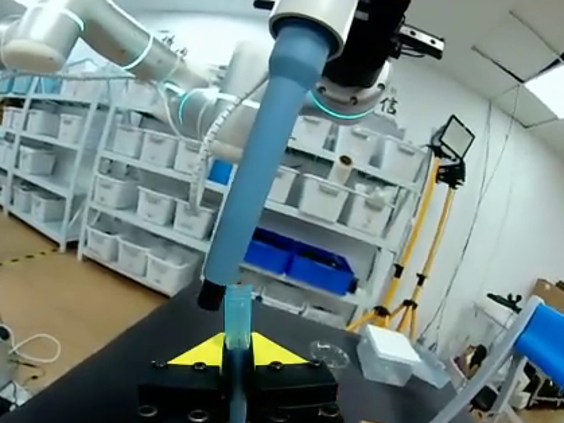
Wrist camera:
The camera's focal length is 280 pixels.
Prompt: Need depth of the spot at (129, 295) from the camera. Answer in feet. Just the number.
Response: 5.9

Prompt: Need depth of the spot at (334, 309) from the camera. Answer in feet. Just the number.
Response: 7.2

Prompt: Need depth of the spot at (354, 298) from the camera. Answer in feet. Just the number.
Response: 6.0

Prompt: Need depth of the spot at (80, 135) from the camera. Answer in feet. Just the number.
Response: 6.3

